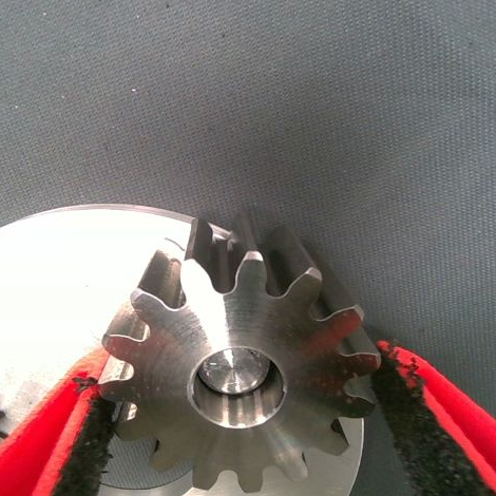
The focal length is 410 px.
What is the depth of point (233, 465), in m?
0.079
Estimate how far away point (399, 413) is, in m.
0.077
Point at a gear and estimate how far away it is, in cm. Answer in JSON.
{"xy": [263, 317], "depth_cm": 7.0}
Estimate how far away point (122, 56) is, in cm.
9.3
